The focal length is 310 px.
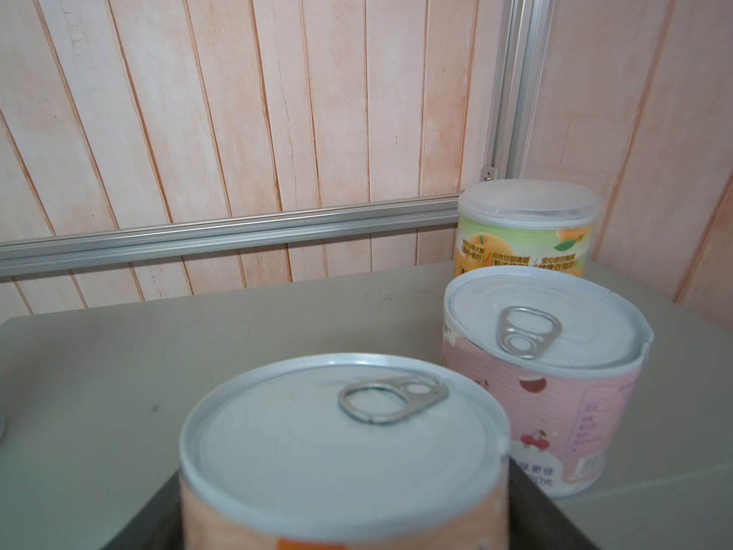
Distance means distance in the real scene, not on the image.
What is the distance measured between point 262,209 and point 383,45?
22.9 cm

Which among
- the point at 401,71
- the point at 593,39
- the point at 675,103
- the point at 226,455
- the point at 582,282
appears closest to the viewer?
the point at 226,455

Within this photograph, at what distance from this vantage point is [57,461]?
0.477 feet

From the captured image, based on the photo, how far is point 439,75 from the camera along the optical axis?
369 mm

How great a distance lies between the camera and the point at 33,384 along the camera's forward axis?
0.188 meters

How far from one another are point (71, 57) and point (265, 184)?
224mm

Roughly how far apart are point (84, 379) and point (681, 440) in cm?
33.2

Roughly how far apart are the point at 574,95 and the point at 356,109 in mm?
224

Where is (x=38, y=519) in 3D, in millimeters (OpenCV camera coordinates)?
(-140, 98, 124)

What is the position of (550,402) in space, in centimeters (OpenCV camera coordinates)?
(6.3, 4.1, 11.4)

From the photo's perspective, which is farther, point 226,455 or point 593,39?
point 593,39

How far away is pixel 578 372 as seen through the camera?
10.9cm

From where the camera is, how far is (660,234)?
270mm

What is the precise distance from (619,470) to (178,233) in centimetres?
41.2

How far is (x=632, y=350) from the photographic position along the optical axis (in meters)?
0.116

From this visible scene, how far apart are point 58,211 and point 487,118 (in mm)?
536

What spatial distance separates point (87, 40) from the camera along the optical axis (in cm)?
29.6

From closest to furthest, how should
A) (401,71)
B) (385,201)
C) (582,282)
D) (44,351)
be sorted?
1. (582,282)
2. (44,351)
3. (401,71)
4. (385,201)

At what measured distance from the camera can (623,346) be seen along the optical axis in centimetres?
11.8

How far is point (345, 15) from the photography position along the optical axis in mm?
329

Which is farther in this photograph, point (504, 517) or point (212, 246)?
point (212, 246)

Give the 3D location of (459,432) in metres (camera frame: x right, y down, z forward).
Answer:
(0.019, 0.030, 0.066)
